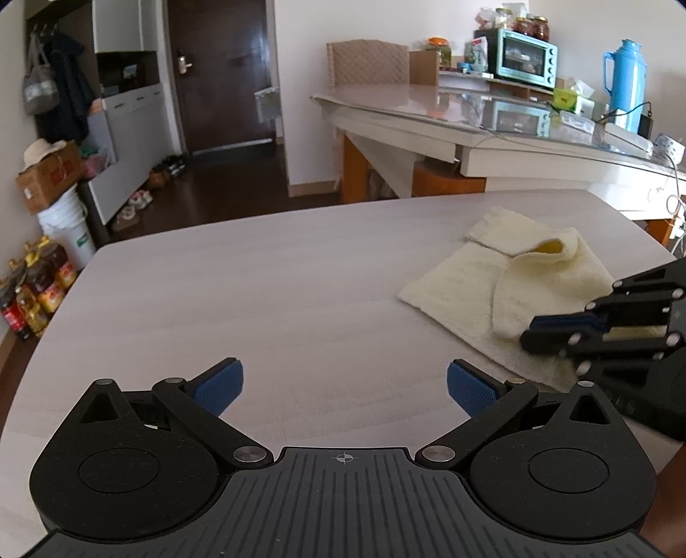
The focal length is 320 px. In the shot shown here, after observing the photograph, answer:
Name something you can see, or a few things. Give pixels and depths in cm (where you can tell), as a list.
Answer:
- bucket (64,227)
- blue thermos (621,86)
- padded chair (368,64): 133.2 cm
- pale yellow towel (514,292): 24.4 cm
- toaster oven (521,58): 124.7 cm
- light wooden table (266,292): 26.3 cm

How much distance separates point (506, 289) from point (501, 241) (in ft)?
0.293

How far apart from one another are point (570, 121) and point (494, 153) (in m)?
0.375

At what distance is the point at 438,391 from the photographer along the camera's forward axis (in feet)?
0.597

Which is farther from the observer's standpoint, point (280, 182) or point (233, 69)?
point (233, 69)

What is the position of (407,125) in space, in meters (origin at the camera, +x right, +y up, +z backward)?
(0.088, 0.216, -0.400)

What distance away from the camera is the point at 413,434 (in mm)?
161

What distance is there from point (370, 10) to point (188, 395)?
75.17 inches

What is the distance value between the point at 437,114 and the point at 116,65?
2.887 m

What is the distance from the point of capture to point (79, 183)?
4.515ft

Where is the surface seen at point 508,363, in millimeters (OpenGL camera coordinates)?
(112, -55, -192)

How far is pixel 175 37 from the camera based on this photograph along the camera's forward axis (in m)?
2.153

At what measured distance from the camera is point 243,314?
242mm

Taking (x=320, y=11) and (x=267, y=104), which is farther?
(x=267, y=104)

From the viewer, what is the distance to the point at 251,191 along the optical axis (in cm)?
205.5

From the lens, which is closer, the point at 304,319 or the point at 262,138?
the point at 304,319

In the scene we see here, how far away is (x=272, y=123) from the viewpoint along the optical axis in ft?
9.226

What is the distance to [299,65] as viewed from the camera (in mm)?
1427
